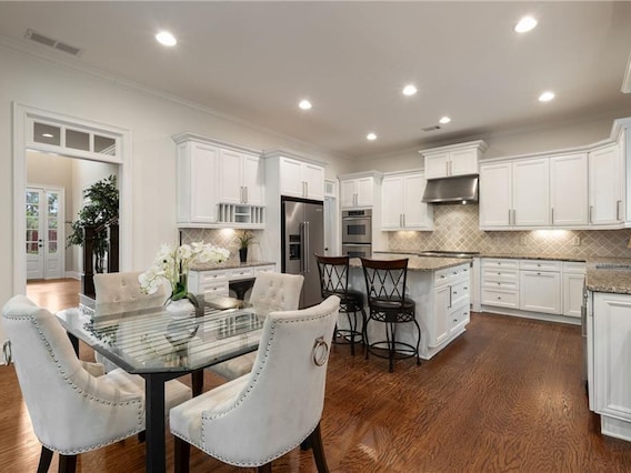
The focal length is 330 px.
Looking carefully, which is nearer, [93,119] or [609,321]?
[609,321]

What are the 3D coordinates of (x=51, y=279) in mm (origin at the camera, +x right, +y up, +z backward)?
(-6770, -1104, -8744)

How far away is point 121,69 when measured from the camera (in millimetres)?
3646

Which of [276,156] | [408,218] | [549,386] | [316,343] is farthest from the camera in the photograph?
[408,218]

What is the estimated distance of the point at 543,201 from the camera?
4757 mm

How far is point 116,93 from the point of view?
152 inches

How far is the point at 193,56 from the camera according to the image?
333 cm

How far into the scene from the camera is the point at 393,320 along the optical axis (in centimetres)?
300

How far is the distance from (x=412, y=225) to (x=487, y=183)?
1.53 m

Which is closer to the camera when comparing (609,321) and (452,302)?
(609,321)

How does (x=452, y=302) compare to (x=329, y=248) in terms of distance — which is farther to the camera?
(x=329, y=248)

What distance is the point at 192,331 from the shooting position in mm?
1867

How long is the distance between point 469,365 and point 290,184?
3.47 m

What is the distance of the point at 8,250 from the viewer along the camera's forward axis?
3233 millimetres

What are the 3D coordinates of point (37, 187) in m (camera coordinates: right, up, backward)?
(-6.90, 1.23, -8.46)

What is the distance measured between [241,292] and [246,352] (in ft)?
9.48

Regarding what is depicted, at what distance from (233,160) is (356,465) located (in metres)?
3.99

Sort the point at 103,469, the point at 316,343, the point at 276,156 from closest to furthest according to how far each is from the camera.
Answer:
the point at 316,343, the point at 103,469, the point at 276,156

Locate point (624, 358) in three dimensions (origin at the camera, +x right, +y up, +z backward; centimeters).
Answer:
(184, -72, -184)

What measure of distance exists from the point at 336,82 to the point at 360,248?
3.58 m

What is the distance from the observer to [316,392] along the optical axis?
1.44m

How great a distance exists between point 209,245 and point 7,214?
248cm

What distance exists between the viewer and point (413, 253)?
619 centimetres
